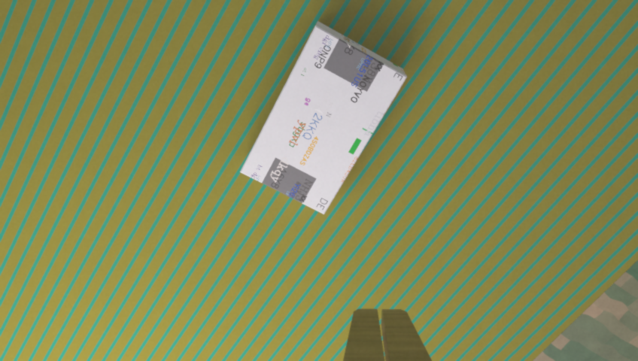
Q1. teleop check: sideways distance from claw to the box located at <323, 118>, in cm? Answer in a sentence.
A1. To line the gripper up with the box located at <323, 118>, it needs to move 1.6 centimetres left.

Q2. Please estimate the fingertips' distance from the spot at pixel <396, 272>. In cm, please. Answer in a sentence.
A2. Measured from the fingertips, the spot at pixel <396, 272> is 33.8 centimetres away.

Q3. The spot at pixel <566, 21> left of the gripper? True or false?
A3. false

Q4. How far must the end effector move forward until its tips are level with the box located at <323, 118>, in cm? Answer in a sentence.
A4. The box located at <323, 118> lies ahead of the gripper tips, along the gripper axis, by 25.9 centimetres.

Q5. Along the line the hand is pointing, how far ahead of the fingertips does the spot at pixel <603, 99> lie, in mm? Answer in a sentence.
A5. Only counting the approach direction, the spot at pixel <603, 99> is forward of the fingertip plane by 286 millimetres.

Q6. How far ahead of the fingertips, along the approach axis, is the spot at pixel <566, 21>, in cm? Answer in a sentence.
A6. Ignoring sideways offset, the spot at pixel <566, 21> is ahead of the fingertips along the approach axis by 28.7 centimetres.

